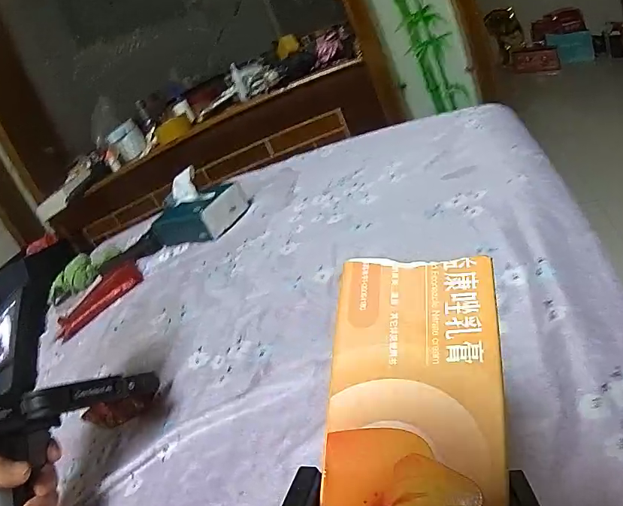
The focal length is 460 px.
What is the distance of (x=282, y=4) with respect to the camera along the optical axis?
116.1 cm

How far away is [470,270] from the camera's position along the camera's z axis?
0.124m

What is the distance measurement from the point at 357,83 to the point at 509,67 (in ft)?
10.664

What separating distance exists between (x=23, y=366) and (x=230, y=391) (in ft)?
0.571

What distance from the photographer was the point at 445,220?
44.7 cm

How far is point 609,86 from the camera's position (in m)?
2.721

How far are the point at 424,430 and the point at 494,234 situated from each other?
32.8cm

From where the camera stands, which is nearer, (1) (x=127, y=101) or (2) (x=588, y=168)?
(1) (x=127, y=101)

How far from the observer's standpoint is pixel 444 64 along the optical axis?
1.196 meters

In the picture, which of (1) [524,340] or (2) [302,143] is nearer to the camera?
(1) [524,340]

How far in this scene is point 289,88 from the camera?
114.2cm

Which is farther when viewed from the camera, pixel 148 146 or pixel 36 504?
pixel 148 146

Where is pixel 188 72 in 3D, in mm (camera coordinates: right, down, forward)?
(-392, -562, 1313)

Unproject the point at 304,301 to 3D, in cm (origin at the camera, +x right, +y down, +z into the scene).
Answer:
(-0.6, 4.5, 43.1)

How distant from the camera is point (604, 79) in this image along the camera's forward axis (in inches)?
112.71

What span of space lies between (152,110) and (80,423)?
1.149 meters

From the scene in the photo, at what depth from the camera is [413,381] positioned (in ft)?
0.353

